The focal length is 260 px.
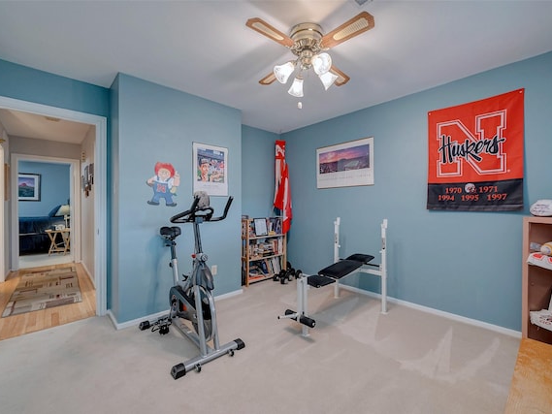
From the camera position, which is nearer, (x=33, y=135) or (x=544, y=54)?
(x=544, y=54)

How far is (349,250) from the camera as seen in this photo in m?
3.62

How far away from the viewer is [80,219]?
537cm

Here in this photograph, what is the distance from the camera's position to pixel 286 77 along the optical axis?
6.29ft

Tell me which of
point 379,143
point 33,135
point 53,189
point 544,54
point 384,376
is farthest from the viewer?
point 53,189

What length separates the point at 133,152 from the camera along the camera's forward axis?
2622 mm

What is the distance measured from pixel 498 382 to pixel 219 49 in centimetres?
321

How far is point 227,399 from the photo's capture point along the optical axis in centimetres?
161

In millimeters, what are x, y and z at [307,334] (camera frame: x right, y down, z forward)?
(287, 1166, 2347)

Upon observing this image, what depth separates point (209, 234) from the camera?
3212 mm

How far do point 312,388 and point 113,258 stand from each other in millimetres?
2317

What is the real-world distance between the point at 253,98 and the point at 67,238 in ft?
19.4

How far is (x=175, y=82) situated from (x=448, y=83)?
9.46 feet

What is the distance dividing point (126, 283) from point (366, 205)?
2.93m

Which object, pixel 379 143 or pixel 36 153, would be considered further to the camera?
pixel 36 153

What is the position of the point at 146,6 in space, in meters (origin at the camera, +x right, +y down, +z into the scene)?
(-0.83, -1.29, 1.68)

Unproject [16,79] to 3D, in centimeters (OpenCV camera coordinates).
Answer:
(-235, -115, 238)

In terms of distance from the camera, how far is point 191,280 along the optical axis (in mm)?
2190

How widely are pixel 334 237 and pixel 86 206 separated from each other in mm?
4328

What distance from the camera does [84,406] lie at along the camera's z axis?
62.1 inches

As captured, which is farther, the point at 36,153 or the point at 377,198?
the point at 36,153

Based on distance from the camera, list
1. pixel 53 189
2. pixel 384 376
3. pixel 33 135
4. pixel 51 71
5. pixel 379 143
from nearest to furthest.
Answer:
1. pixel 384 376
2. pixel 51 71
3. pixel 379 143
4. pixel 33 135
5. pixel 53 189

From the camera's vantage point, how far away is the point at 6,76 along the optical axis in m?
2.34
